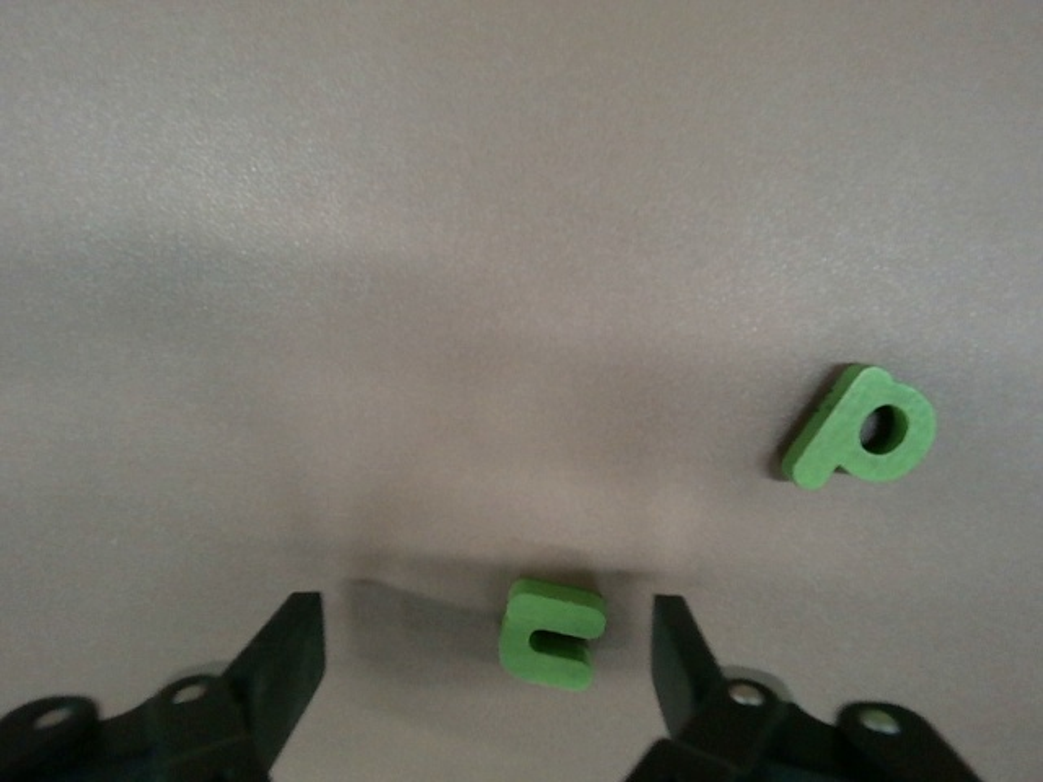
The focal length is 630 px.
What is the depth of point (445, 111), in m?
0.141
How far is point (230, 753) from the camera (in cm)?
8.6
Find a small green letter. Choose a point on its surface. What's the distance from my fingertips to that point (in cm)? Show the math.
Where the fingertips would meet: at (487, 636), depth ≈ 16.4 cm
Small green letter: at (831, 447), depth ≈ 14.3 cm
Forward = object depth − fingertip depth = 14.3 − 16.4 = -2.1 cm
Right of the fingertips ≈ 8.0 cm
Down from the fingertips ≈ -5.1 cm
Distance = √(forward² + right² + down²) = √((-2.1)² + 8.0² + (-5.1)²) = 9.7 cm
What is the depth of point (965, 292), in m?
0.144
